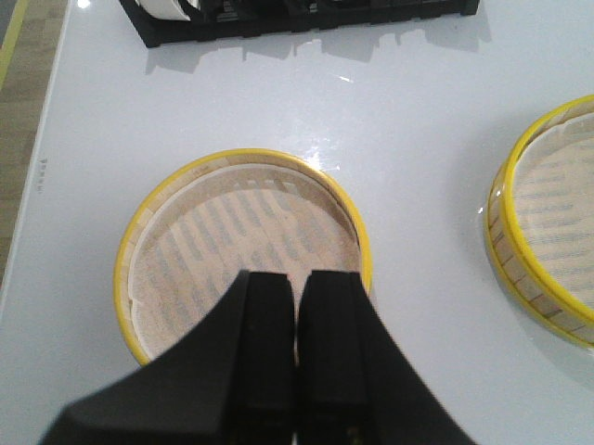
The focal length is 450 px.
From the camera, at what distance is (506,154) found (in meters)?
0.46

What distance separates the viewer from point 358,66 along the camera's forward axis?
0.53m

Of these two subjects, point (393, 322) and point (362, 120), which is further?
point (362, 120)

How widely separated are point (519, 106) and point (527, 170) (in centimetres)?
10.1

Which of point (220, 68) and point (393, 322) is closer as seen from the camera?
point (393, 322)

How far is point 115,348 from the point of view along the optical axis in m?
0.43

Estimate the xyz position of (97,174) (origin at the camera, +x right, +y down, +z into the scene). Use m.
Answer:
(-0.224, -0.031, 0.513)

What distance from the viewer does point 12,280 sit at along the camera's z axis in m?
0.47

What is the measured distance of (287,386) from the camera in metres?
0.07

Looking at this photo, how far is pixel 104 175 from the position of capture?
0.51 metres

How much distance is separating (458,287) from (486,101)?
0.670ft

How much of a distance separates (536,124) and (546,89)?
117mm

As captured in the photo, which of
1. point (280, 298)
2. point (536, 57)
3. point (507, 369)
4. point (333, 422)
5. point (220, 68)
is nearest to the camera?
point (333, 422)

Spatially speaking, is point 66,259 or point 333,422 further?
point 66,259

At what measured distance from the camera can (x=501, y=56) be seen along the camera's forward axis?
1.650ft

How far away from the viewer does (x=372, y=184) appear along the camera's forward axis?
18.34 inches

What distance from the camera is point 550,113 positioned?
39.3cm

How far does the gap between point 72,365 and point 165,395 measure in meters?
0.43

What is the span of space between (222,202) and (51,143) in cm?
24.2

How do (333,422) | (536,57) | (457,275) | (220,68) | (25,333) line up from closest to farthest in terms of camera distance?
(333,422), (457,275), (25,333), (536,57), (220,68)

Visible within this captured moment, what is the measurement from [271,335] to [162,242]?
1.224ft

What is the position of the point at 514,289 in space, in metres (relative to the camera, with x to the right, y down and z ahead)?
(0.184, 0.075, 0.389)

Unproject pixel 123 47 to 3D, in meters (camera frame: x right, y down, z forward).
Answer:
(-0.221, -0.196, 0.583)
